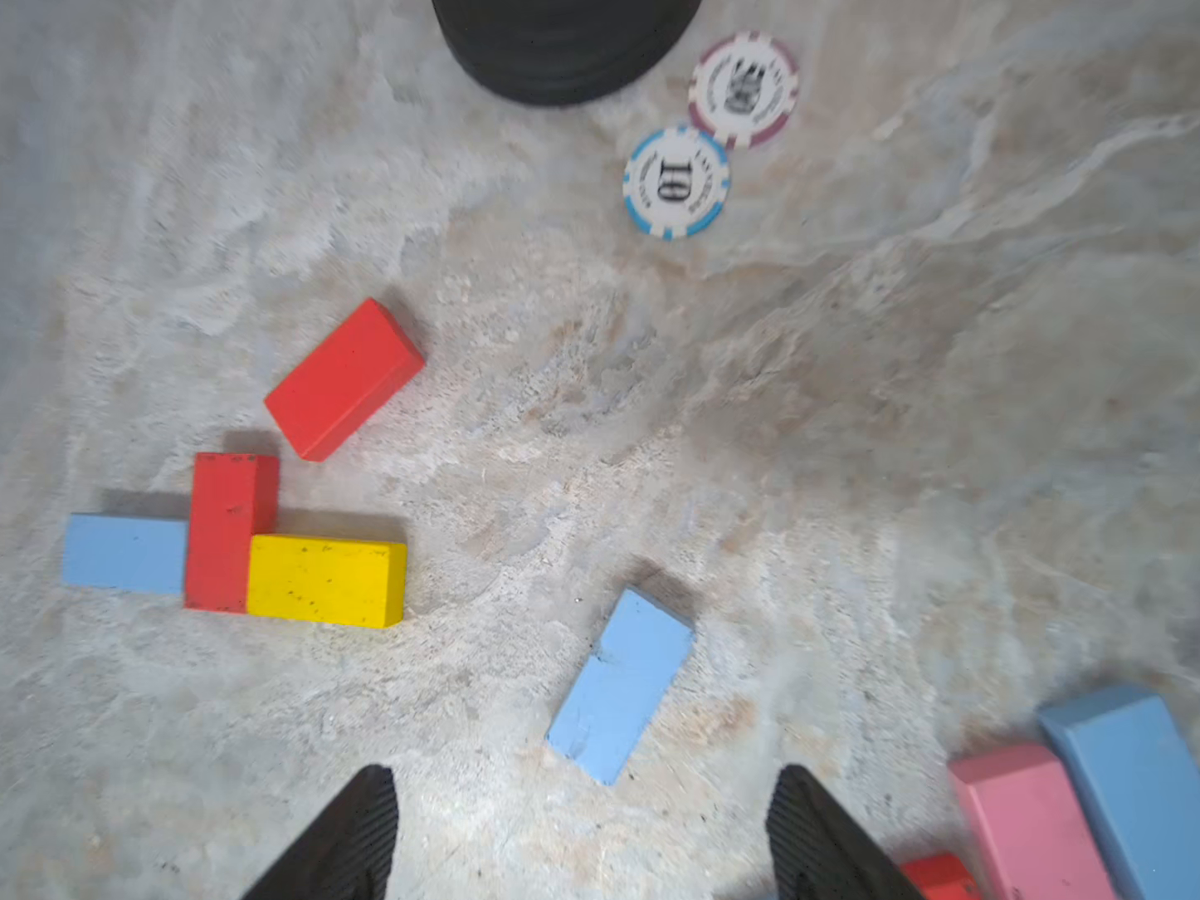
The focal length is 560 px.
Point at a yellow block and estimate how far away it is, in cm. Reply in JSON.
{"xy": [327, 580], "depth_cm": 21.7}
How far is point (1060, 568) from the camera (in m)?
0.187
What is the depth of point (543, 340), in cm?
22.2
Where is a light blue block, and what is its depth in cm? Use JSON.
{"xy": [122, 553], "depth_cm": 23.6}
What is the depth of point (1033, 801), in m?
0.173
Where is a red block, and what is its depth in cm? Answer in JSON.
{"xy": [365, 359], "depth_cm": 21.9}
